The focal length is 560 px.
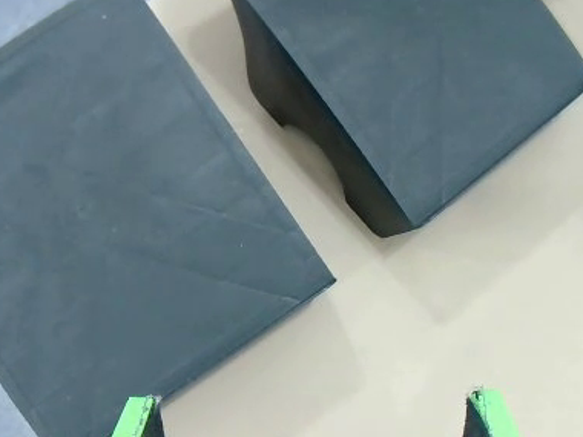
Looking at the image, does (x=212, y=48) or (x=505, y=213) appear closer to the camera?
(x=505, y=213)

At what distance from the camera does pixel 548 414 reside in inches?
14.78

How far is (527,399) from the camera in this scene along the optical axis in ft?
1.244

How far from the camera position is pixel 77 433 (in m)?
0.308

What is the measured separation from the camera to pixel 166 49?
0.340 meters

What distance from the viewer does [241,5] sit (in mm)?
366

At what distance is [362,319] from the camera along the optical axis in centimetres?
39.7

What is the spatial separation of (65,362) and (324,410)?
181 mm

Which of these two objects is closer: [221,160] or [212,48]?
[221,160]

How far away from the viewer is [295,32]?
357mm

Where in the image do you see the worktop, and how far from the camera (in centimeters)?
[542,295], 40.4 centimeters

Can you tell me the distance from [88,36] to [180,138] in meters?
0.095

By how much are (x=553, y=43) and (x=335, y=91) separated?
19.2 centimetres

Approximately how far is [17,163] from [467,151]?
0.976ft

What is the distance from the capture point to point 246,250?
1.104 ft

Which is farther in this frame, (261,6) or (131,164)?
(261,6)

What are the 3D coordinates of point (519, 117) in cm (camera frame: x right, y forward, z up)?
(16.7, 38.1, 7.6)

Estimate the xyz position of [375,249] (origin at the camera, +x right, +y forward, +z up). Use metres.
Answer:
(0.063, 0.414, -0.023)
